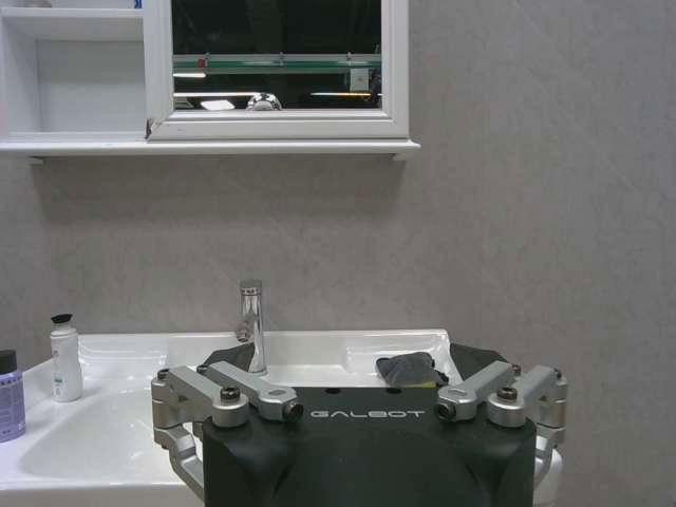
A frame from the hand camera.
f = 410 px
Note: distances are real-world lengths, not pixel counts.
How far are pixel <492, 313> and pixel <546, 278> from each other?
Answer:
approximately 5.6 inches
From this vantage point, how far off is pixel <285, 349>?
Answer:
approximately 34.5 inches
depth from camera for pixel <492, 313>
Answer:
approximately 35.8 inches
